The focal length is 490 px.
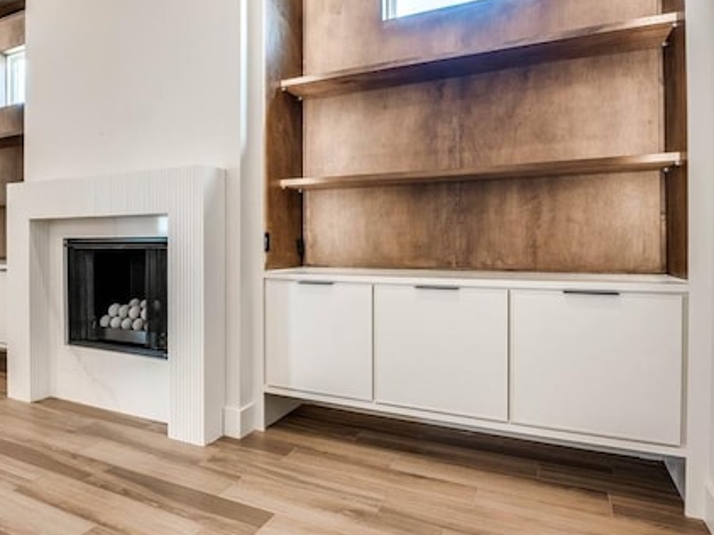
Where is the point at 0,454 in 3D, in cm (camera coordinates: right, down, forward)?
(-163, 86, 208)

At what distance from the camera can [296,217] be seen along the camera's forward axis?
2.84 m

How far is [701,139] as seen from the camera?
1867 millimetres

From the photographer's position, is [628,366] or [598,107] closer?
[628,366]

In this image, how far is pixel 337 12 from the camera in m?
2.80

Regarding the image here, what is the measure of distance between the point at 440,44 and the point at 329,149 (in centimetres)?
82

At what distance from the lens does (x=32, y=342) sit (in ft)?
9.00

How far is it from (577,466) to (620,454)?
28 centimetres

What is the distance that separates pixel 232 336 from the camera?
2.45 metres

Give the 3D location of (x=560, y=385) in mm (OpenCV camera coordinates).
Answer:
(778, 452, 2095)

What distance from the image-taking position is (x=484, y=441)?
259cm

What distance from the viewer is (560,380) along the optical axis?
209 centimetres

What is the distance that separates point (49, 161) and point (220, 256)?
1.48m

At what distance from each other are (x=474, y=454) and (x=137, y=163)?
90.4 inches

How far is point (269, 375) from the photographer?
2525 mm

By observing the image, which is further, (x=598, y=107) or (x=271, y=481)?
(x=598, y=107)

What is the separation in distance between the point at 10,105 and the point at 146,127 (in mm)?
2340

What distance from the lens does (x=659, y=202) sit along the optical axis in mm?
2376

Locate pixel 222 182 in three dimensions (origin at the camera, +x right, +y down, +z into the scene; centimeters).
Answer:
(-70, -44, 242)

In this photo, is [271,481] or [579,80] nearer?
[271,481]

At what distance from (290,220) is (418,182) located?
2.42 feet
